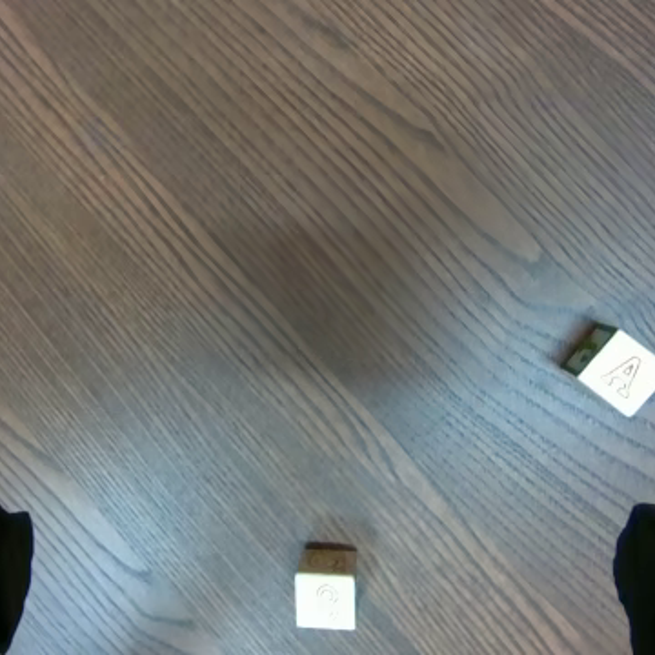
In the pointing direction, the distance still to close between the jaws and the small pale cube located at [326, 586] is 0.14 m.
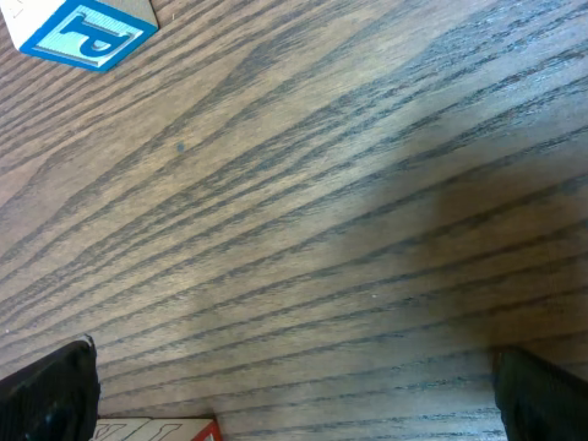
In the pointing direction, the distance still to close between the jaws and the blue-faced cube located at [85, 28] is 0.06 m.
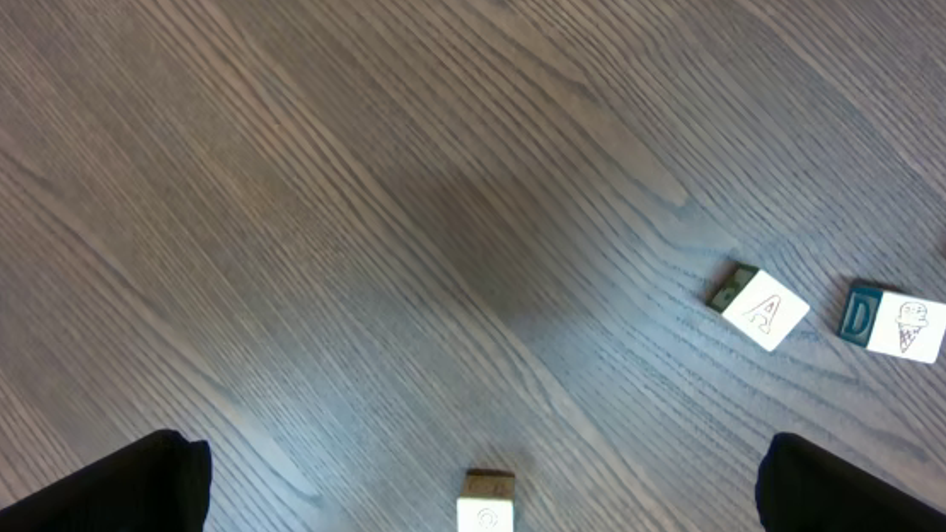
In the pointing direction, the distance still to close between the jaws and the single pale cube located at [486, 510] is 0.14 m.
